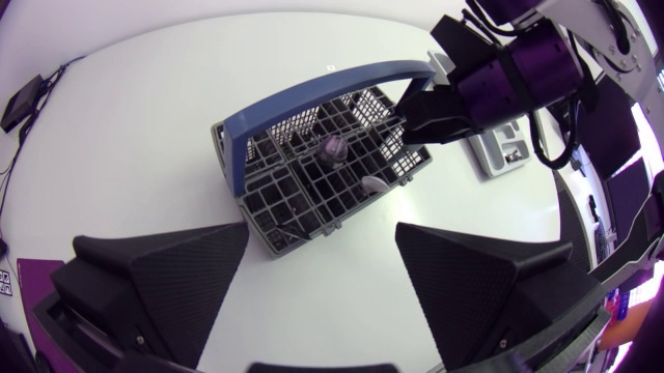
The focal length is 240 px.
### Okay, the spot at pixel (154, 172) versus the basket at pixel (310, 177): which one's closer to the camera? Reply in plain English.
When the spot at pixel (154, 172) and the basket at pixel (310, 177) are compared by distance to the camera, the closer is the basket at pixel (310, 177).

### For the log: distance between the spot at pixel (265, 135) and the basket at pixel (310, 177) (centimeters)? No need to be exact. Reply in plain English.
The direct distance between the spot at pixel (265, 135) and the basket at pixel (310, 177) works out to 6 cm.

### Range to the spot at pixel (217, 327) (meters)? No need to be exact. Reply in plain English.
From the lens, the spot at pixel (217, 327) is about 0.23 m away.

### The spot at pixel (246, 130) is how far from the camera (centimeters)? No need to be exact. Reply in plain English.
The depth of the spot at pixel (246, 130) is 13 cm.

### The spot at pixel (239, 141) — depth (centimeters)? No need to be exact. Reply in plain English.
In this image, the depth of the spot at pixel (239, 141) is roughly 13 cm.

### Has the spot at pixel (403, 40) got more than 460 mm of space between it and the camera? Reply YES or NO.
YES

